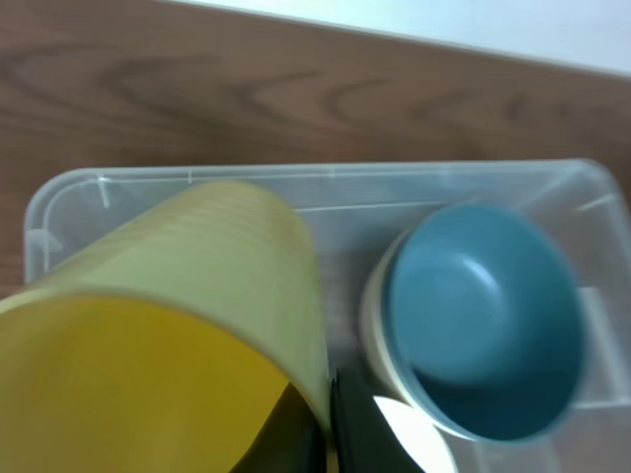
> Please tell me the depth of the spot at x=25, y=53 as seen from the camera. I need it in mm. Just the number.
354
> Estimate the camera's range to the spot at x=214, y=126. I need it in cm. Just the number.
38.8
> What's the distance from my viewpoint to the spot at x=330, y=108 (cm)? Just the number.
43.8
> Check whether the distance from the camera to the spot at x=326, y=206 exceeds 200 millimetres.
yes
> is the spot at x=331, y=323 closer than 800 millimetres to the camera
yes
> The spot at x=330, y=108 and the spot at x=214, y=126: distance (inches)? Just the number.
4.8
